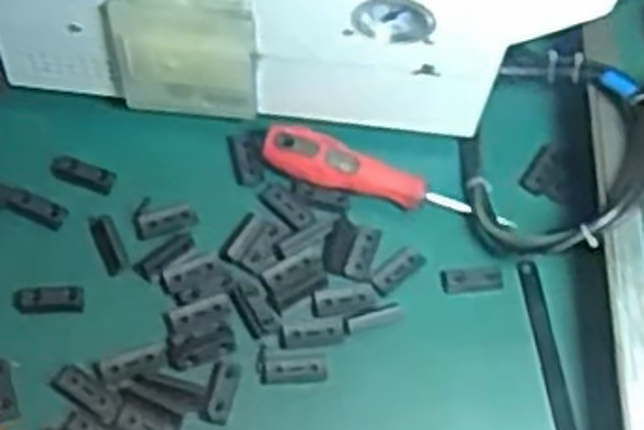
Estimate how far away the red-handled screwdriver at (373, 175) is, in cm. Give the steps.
Edge pixels: (261, 141), (470, 211)
Physical size across the line of sight ≈ 13.6 cm
Apparent size = √((470 - 261)² + (211 - 141)²) = 220 px
Focal length ≈ 1130 px
Distance from the camera = focal length × physical size / apparent size = 1130 × 13.6 / 220 = 69.9 cm
